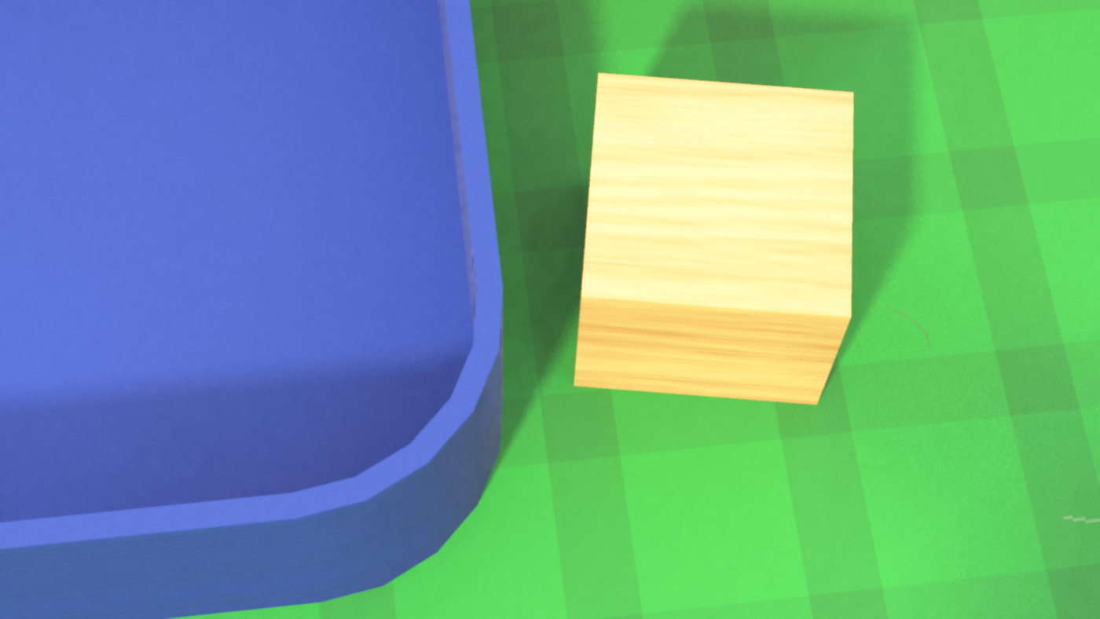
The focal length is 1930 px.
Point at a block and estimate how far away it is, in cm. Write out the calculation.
Location: (716, 239)
Edges: (708, 395), (732, 83)
Apparent size = √((732 - 708)² + (395 - 83)²) = 313 px
Real size ≈ 6.0 cm
Distance = focal length · real size / apparent size = 1930 · 6.0 / 313 = 37.0 cm
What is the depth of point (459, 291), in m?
0.378
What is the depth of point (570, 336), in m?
0.377
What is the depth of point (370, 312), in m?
0.375
